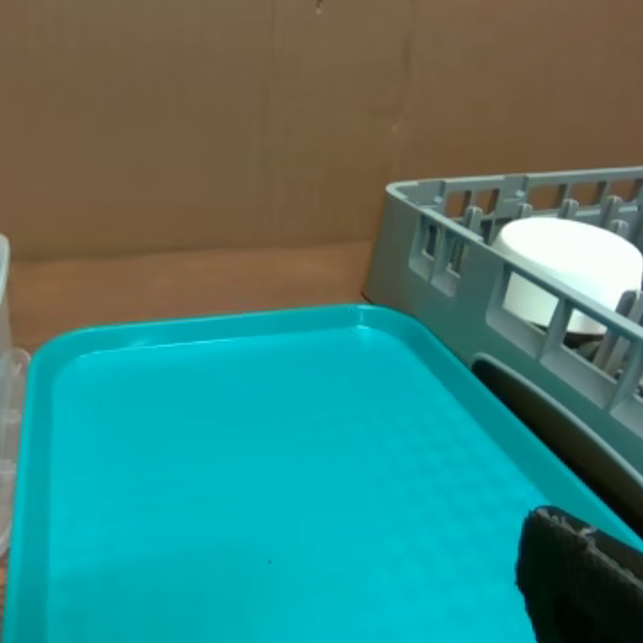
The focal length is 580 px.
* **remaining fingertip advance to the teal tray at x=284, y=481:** 19cm
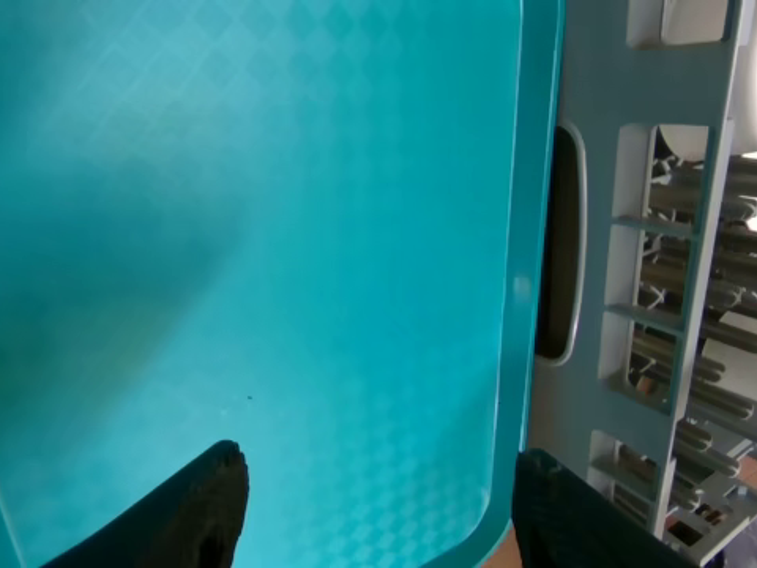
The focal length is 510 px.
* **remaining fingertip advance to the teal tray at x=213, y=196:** 14cm
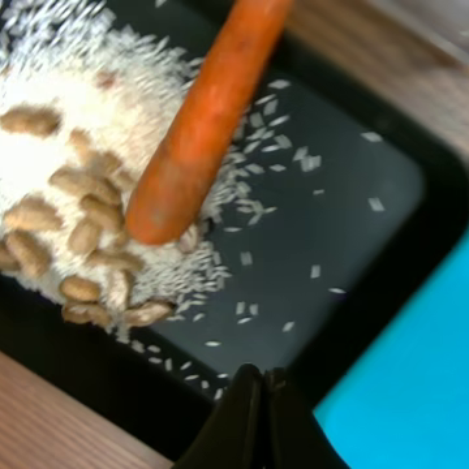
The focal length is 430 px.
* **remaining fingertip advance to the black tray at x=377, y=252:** 11cm
